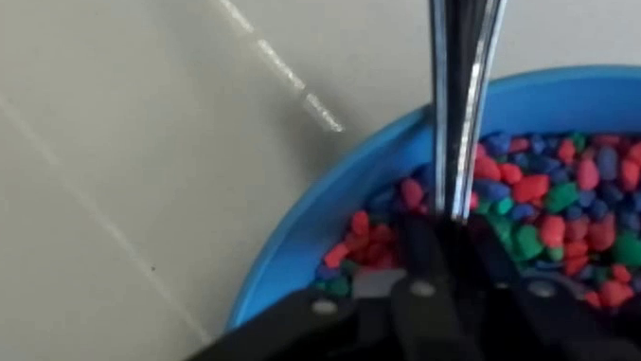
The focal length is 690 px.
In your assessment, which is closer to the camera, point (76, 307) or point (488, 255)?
point (488, 255)

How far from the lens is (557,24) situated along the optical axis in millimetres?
216

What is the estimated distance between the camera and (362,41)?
222mm

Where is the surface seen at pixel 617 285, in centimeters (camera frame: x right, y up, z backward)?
(7.7, -2.7, -17.9)

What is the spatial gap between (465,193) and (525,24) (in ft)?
0.293

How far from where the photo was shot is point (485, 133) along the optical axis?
0.565 feet

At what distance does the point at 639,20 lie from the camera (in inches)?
8.40

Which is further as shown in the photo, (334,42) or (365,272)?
(334,42)

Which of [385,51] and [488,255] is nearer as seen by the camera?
[488,255]

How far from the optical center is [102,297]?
0.761ft

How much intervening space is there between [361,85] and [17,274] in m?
0.132

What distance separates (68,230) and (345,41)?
0.112 metres

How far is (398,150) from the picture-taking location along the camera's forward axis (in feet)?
0.535

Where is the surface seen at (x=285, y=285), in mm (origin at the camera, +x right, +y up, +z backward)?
(-9, -26, -172)

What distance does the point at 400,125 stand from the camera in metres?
0.155

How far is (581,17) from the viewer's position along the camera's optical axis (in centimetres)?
21.5

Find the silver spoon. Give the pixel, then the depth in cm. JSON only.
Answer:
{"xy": [473, 3], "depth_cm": 13.2}

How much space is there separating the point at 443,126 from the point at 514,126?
35 millimetres
